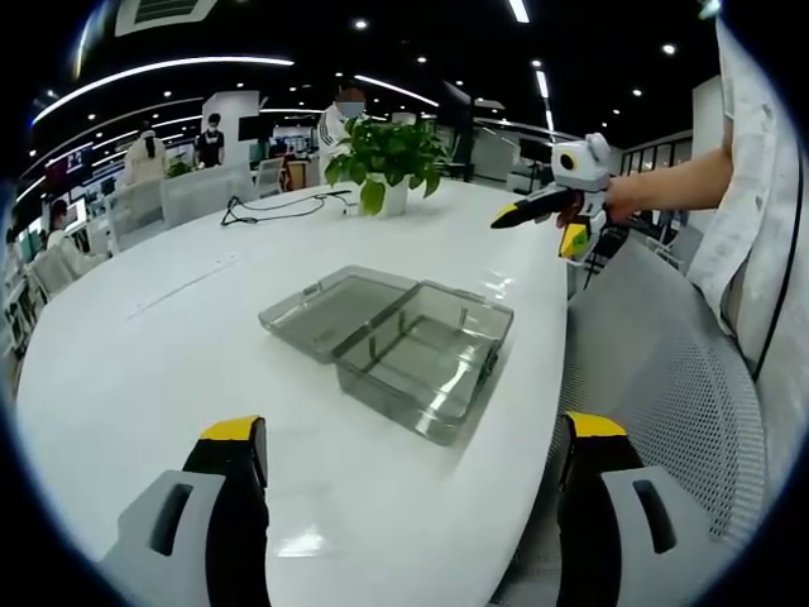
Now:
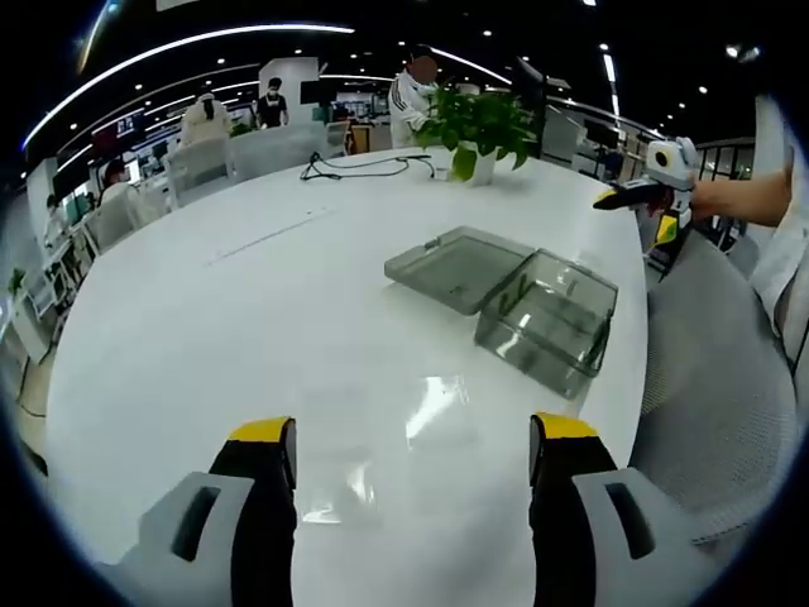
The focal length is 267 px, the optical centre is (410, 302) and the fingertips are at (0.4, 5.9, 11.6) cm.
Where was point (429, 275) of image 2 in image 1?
[300, 323]
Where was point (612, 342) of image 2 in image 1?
[508, 370]
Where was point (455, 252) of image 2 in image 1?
[339, 294]
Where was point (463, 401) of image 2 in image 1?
[317, 454]
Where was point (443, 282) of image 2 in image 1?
[309, 331]
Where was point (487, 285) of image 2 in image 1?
[351, 329]
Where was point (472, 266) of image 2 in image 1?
[349, 308]
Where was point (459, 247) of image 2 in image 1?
[343, 288]
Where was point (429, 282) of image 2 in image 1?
[295, 332]
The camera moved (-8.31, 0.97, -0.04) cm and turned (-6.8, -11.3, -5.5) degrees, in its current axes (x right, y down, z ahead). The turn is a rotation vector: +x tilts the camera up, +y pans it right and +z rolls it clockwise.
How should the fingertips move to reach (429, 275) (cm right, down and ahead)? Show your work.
In image 1: (300, 323)
Lens distortion: too large to triangulate
Depth by eye ≈ 28.1 cm
Right of the camera = (x − centre x) × depth / focal length = (429 − 410) × 28.1 / 267 = 2.0 cm
Down from the camera = (y − centre y) × depth / focal length = (275 − 302) × 28.1 / 267 = -2.8 cm
From the fingertips = (right, down, depth) − fingertips = (2.0, -2.8, 28.1) − (0.4, 5.9, 11.6) = (1.6, -8.7, 16.5) cm
Between the fingers? no
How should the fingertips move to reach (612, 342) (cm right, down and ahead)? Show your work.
In image 1: (508, 370)
Lens distortion: too large to triangulate
Depth by eye ≈ 24.2 cm
Right of the camera ≈ 23.5 cm
Down from the camera ≈ 4.6 cm
From the fingertips = (right, down, depth) − fingertips = (23.5, 4.6, 24.2) − (0.4, 5.9, 11.6) = (23.1, -1.3, 12.6) cm
Between the fingers? no
